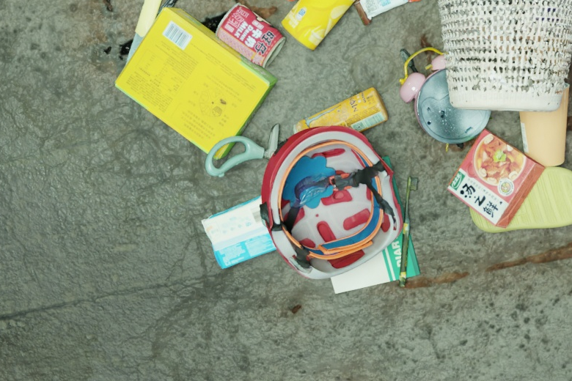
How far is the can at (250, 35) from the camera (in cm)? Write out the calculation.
Endpoints: (224, 15), (276, 54)
Actual size: about 10.4 cm
Size in the image = sqrt((276 - 224)^2 + (54 - 15)^2) = 65 px
Focal length: about 670 px
Distance from the camera = focal length * actual size / size in the image = 670 * 10.4 / 65 = 107.2 cm
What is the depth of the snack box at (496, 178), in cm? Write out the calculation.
Endpoints: (513, 146), (472, 210)
Actual size: about 11.6 cm
Size in the image = sqrt((513 - 472)^2 + (210 - 146)^2) = 76 px
Distance from the camera = focal length * actual size / size in the image = 670 * 11.6 / 76 = 102.3 cm
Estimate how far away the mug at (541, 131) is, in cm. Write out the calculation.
Endpoints: (564, 88), (559, 165)
Actual size: about 11.9 cm
Size in the image = sqrt((564 - 559)^2 + (165 - 88)^2) = 77 px
Distance from the camera = focal length * actual size / size in the image = 670 * 11.9 / 77 = 103.5 cm
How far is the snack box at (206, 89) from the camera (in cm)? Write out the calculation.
Endpoints: (140, 43), (248, 121)
Actual size: about 21.5 cm
Size in the image = sqrt((248 - 140)^2 + (121 - 43)^2) = 133 px
Distance from the camera = focal length * actual size / size in the image = 670 * 21.5 / 133 = 108.3 cm
